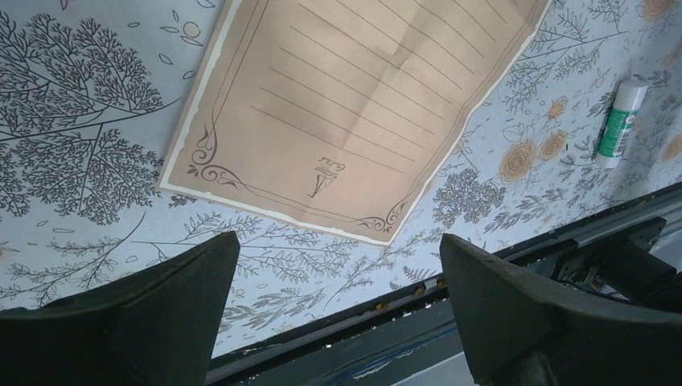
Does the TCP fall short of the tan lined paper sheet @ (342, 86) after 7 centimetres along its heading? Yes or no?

Yes.

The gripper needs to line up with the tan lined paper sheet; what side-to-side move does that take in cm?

0.2 centimetres right to line up with the tan lined paper sheet.

